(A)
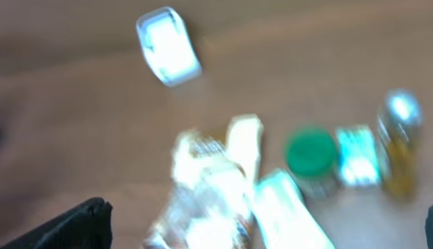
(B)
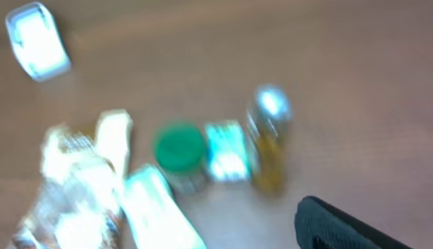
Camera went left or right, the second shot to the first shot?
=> left
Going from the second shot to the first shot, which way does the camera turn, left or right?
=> left
